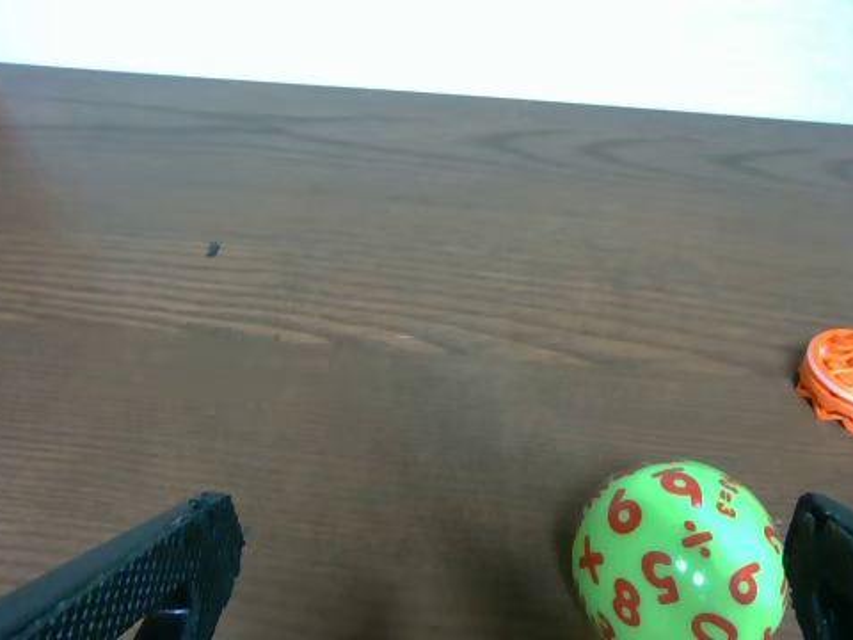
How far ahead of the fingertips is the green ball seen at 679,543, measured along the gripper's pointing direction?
Approx. 1.7 inches.
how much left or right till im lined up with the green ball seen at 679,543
1.9 inches to the right.
